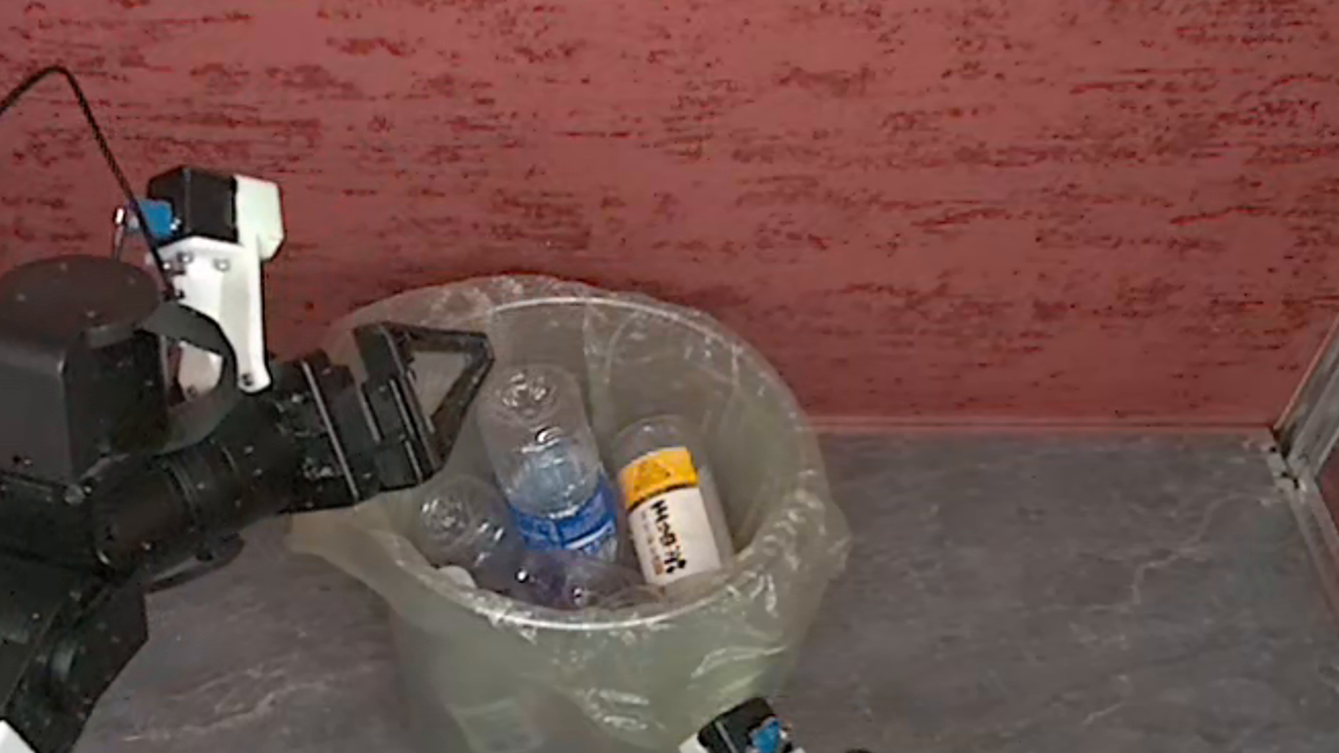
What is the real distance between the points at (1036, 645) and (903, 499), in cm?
16.5
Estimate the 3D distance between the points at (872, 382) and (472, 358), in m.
0.662
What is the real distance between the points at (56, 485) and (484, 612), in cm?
28.7
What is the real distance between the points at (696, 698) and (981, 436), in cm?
56.4
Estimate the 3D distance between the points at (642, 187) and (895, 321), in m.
0.243
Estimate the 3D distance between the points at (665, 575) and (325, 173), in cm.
41.1
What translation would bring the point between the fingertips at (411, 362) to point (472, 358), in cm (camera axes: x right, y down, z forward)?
3.1, 0.4, -4.4
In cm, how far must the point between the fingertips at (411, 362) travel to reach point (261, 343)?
10.6
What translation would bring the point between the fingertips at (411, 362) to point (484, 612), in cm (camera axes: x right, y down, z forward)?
3.2, 11.9, 6.5
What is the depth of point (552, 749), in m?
0.901
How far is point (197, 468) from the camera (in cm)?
57.7
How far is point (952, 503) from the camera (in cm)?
119.6
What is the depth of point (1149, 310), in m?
1.170
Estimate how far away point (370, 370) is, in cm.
60.4
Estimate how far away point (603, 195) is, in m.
1.084
